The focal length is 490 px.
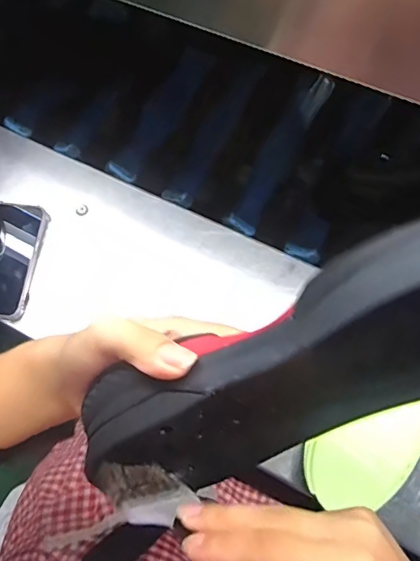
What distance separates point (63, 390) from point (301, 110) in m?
0.617

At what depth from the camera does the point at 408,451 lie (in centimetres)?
52.8

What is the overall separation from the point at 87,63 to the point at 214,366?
0.668m

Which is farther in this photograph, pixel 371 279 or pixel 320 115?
pixel 320 115

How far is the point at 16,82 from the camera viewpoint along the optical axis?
750 mm

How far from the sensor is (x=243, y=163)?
75.6 centimetres

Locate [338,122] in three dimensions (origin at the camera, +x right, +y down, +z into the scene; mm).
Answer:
(200, -248, 770)

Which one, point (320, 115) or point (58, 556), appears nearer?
point (58, 556)

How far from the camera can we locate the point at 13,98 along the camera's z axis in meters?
0.754

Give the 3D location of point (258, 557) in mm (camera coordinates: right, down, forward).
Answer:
(20, 116, 219)

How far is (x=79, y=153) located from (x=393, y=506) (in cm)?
61.9

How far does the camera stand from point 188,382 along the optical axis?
0.228m

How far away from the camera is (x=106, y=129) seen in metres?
0.764

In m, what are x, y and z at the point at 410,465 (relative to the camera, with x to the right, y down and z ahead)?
(0.200, 0.184, 0.530)

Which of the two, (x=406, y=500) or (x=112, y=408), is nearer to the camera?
(x=112, y=408)

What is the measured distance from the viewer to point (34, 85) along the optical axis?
749mm

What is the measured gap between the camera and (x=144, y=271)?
622 mm

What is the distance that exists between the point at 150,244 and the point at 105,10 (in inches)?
15.07

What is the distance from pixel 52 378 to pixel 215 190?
0.507 metres

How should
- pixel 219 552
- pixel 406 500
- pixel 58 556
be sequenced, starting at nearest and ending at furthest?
pixel 219 552 < pixel 58 556 < pixel 406 500

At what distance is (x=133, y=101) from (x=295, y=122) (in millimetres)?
257

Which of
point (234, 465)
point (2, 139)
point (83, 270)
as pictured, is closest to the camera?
point (234, 465)

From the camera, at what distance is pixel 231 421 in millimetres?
279
